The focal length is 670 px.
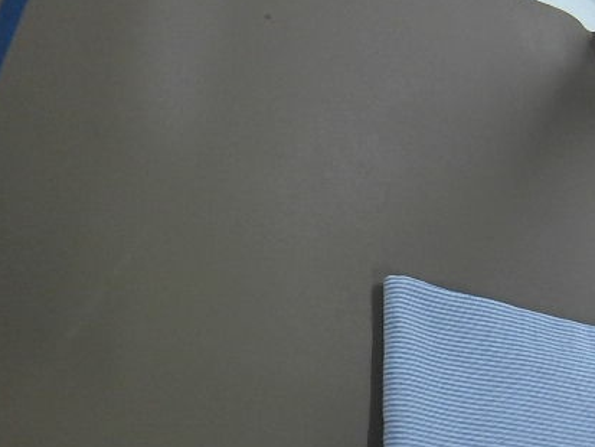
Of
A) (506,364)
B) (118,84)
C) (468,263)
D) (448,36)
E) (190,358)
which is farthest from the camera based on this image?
(448,36)

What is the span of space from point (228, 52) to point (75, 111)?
91mm

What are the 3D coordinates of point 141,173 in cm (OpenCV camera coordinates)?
(-7.2, -2.3, 31.0)

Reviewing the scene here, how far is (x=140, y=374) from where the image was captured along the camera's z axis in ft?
0.894

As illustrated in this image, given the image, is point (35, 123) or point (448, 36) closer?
point (35, 123)

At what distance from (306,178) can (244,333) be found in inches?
3.65

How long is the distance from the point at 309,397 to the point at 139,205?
0.116m

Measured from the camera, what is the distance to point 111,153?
0.307 metres

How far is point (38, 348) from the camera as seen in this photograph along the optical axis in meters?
0.260

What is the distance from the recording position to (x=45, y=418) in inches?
9.87

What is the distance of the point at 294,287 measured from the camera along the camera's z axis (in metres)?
0.319

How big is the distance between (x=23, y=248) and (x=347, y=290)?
0.495 ft

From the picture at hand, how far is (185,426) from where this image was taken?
0.890ft

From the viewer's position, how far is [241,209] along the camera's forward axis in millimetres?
324

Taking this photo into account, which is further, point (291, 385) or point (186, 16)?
point (186, 16)

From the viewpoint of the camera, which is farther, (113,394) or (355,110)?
(355,110)

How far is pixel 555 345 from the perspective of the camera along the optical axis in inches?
14.54

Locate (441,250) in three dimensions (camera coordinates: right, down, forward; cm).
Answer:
(7.9, 1.5, 36.7)

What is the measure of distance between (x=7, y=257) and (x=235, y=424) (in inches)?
4.58

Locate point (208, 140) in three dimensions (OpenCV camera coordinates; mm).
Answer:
(-44, -40, 332)

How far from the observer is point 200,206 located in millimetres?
316

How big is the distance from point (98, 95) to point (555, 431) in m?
0.282

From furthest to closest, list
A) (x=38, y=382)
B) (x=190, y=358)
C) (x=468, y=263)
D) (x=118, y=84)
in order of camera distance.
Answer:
(x=468, y=263)
(x=118, y=84)
(x=190, y=358)
(x=38, y=382)
